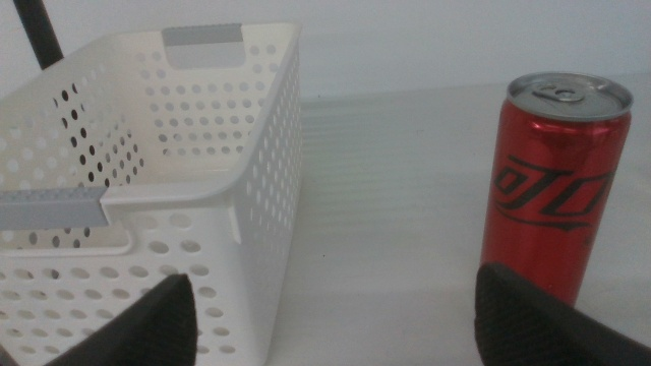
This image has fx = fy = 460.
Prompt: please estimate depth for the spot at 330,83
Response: Approximately 64.4cm.

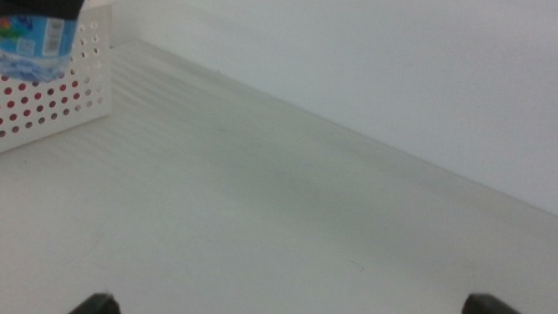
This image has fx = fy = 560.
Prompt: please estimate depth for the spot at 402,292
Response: Approximately 50.7cm.

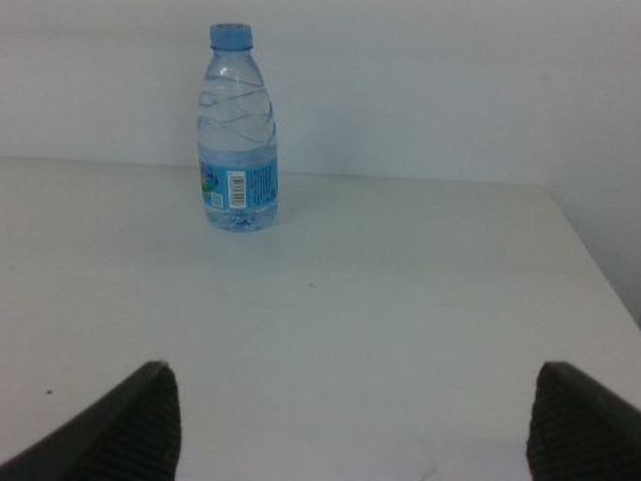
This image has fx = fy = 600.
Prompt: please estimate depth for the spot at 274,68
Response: Approximately 60.6cm.

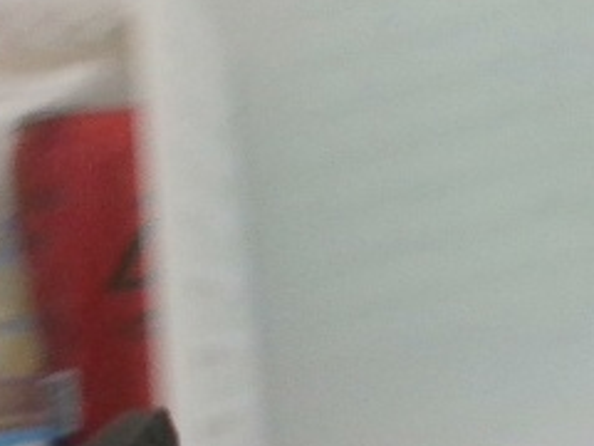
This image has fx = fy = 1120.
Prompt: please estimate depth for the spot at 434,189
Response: Approximately 35.6cm.

